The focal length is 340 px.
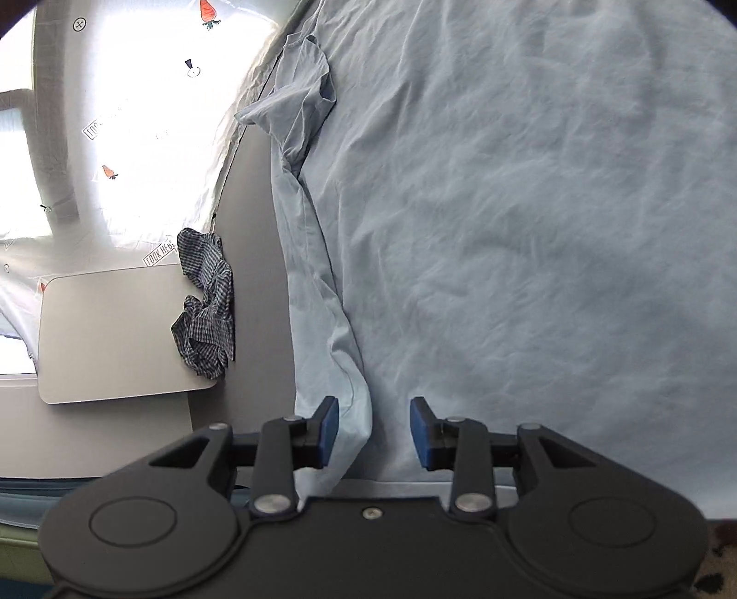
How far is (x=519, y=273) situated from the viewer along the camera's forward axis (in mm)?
162

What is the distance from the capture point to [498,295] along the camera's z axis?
174 mm

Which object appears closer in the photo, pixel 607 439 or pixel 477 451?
pixel 477 451

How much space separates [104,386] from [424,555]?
966 millimetres

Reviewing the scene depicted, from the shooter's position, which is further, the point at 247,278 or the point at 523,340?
the point at 247,278

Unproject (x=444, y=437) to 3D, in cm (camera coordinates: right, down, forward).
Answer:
(2.1, 3.6, 9.9)

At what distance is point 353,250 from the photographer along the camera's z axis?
271 mm

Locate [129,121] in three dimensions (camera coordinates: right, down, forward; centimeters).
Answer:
(-53.1, -42.6, 50.1)

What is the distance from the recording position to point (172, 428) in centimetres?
80.0

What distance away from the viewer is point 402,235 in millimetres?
232

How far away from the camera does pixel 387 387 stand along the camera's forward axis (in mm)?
254

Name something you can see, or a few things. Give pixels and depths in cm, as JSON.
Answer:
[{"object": "T-shirt", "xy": [529, 230], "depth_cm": 15.4}, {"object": "pale board", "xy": [115, 332], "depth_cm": 74.1}]

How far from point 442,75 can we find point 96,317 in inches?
39.48

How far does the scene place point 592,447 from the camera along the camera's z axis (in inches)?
5.05

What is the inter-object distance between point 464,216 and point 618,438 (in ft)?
0.475

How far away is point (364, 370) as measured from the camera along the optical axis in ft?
0.906

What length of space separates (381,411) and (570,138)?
0.226 m

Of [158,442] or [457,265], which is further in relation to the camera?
[158,442]
